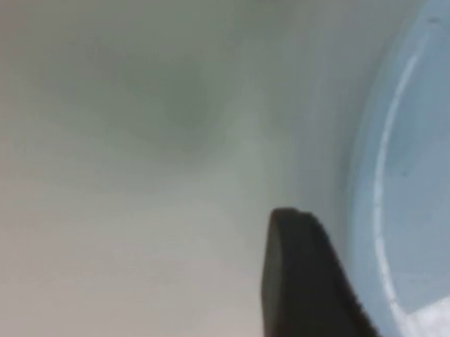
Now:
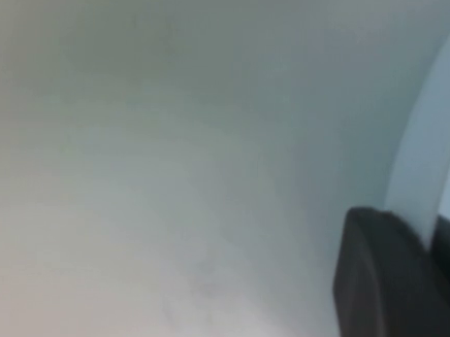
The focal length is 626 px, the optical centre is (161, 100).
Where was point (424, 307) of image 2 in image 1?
on the gripper
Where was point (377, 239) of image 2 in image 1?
on the gripper
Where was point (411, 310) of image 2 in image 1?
on the gripper
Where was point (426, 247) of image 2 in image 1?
on the gripper
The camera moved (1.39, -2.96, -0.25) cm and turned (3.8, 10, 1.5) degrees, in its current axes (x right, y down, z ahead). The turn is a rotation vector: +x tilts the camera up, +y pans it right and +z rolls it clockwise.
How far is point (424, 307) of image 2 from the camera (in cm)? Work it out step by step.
In image 1: it moves with the camera, so can't triangulate
Estimated depth ≈ 8.2 cm
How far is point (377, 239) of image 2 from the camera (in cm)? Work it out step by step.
In image 1: it moves with the camera, so can't triangulate
Estimated depth ≈ 10.0 cm
